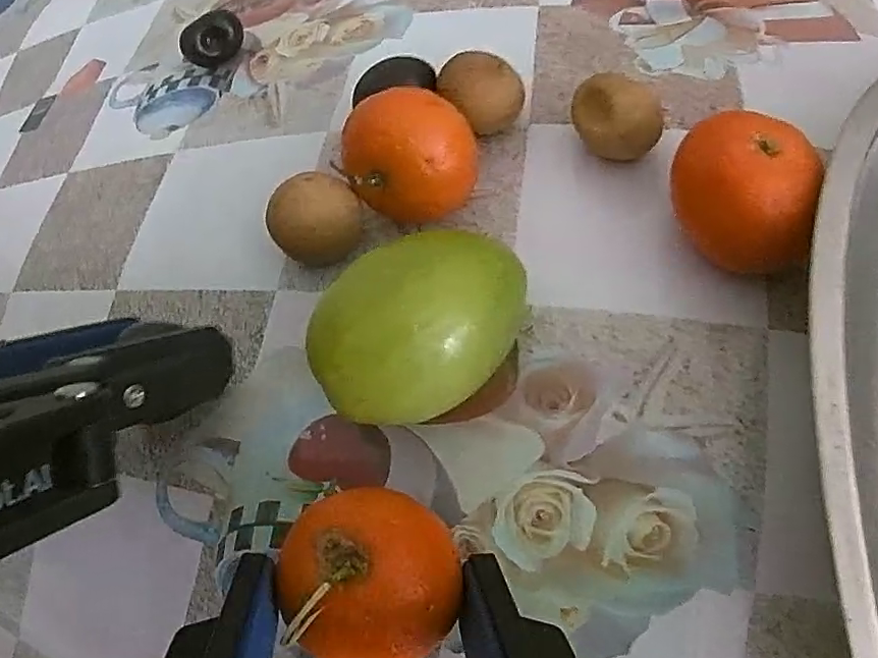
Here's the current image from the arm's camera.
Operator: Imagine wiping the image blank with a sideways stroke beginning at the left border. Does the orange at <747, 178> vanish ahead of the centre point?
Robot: No.
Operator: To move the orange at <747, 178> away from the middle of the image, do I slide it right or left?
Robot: Right.
